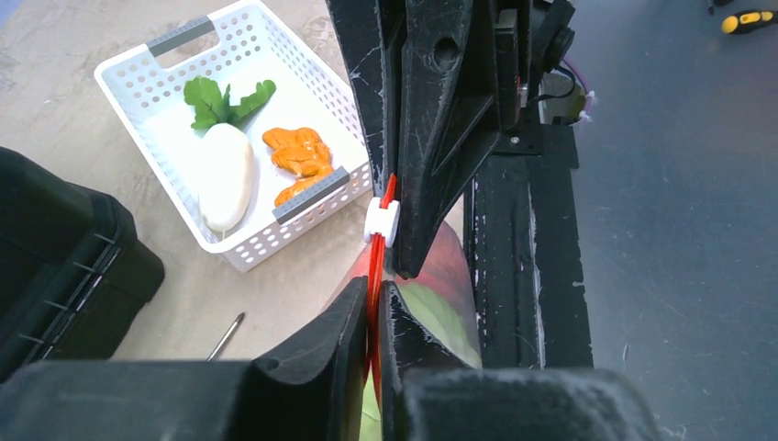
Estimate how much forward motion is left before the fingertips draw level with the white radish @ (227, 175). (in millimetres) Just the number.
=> 231
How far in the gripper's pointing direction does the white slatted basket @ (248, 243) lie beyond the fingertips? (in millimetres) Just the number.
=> 153
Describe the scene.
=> Black gripper fingers hold a red strip with a white slider, above something with red and green colouring, while another black robot part reaches in from the top. A white basket with a pale radish-like item, green leaves and an orange item sits on a beige surface. A dark box is on the left, and a dark grey surface fills the right side.
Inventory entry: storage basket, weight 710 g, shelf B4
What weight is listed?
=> 710 g
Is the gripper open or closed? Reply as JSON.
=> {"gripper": "closed"}
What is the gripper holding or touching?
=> The gripper is pinching a thin red strip.
